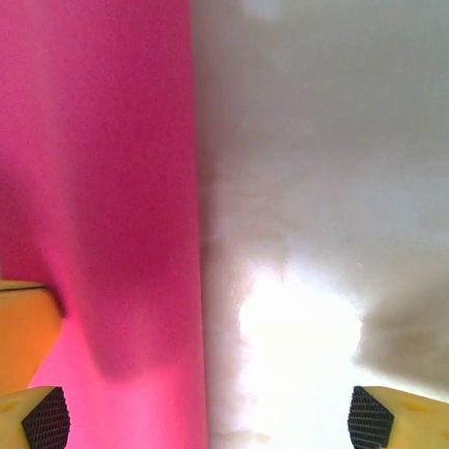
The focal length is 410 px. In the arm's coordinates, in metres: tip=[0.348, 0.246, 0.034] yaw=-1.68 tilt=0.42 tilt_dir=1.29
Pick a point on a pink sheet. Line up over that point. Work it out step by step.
Pink sheet: at (75, 87)
Spot straight below the gripper: (244, 348)
Offset right in the image: about -0.042 m
Offset up in the image: about 0.069 m
Image right, in the arm's axes = (cos(yaw), sin(yaw)) = (cos(-1.68), sin(-1.68)) = (-0.109, -0.994)
Image up, in the arm's axes = (-sin(yaw), cos(yaw)) = (0.994, -0.109)
Move = offset right * image right + offset up * image up = -0.042 * (-0.109, -0.994) + 0.069 * (0.994, -0.109) = (0.073, 0.034) m
New position = tip + move = (0.348, 0.246) + (0.073, 0.034) = (0.421, 0.280) m
Length of the move = sqrt(0.073^2 + 0.034^2) = 0.081 m
Lined up before moving (within 0.02 m)? 0.081 >= 0.02, so no
